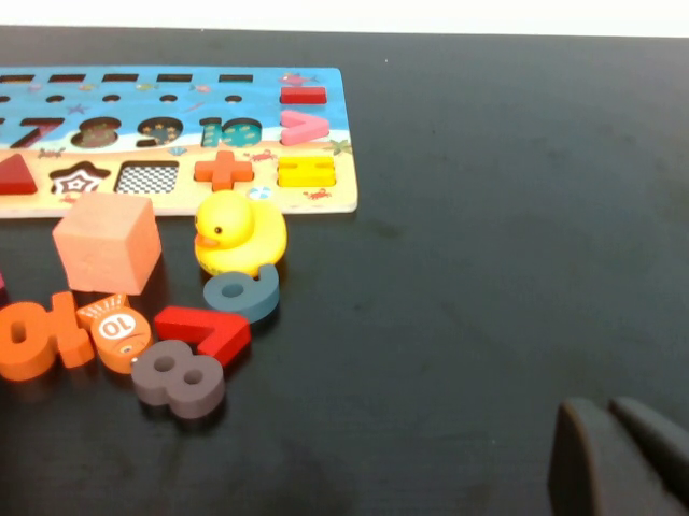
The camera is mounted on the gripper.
Of the point at (74, 44) and the point at (120, 288), the shallower in depth is the point at (120, 288).
Relative to the camera, the point at (263, 283) sits at a depth of 281mm.
Along the camera's viewing axis, the point at (473, 128) is 415mm out.
In camera coordinates, the point at (106, 91) has a depth of 425mm.
The camera sees the point at (230, 181) at a depth of 343mm.
The distance between the lens and the point at (382, 330) is 279mm.
